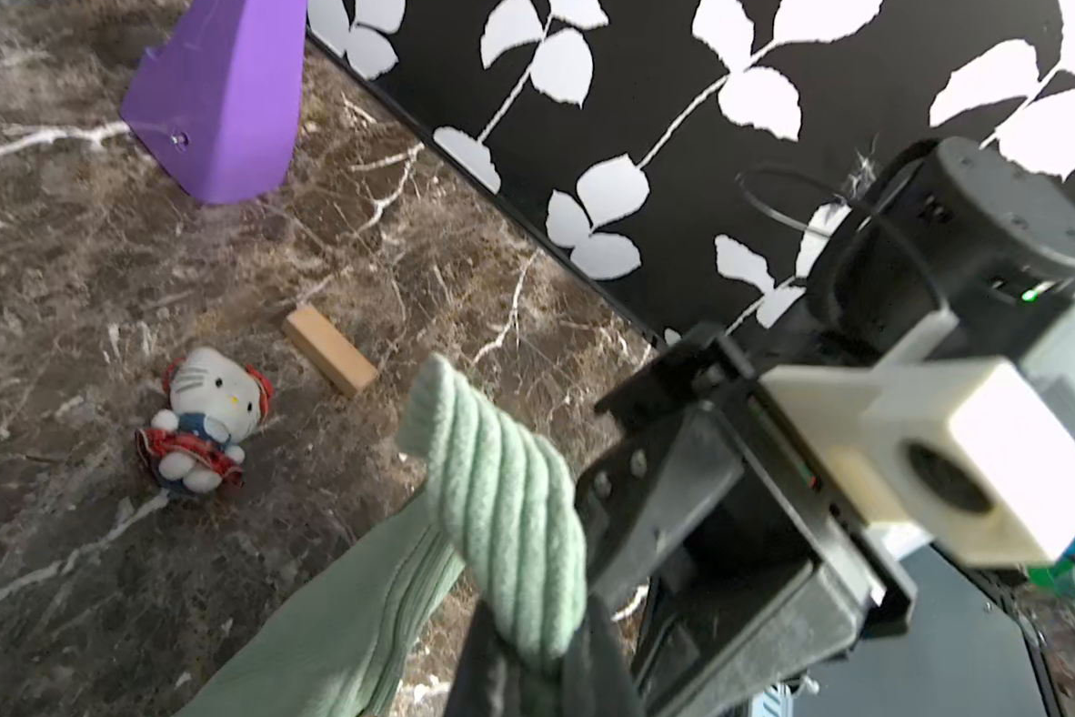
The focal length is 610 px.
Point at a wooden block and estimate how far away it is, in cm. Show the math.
Pixel: (326, 347)
Edge pixels: (291, 313), (365, 386)
Size in pixels = √((365 - 291)² + (386 - 313)²) = 104 px
True size ≈ 7.6 cm
Depth = focal length · true size / size in pixels = 610 · 7.6 / 104 = 44.6 cm
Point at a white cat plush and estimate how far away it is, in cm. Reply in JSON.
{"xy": [216, 392], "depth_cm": 36.7}
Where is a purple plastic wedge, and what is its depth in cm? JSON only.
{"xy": [210, 104], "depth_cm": 44.7}
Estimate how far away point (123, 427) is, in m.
0.37
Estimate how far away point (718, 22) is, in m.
0.64
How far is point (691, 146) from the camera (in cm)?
70.3
